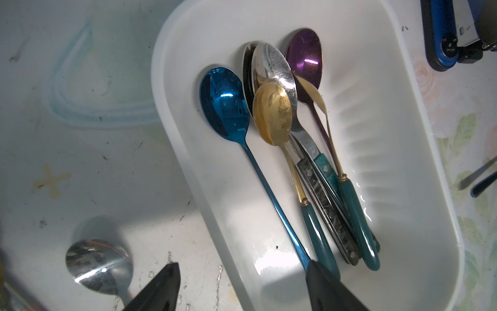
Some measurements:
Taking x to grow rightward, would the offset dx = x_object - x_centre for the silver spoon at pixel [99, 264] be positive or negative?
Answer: negative
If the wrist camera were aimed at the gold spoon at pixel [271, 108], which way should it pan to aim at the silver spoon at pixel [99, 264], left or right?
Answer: left
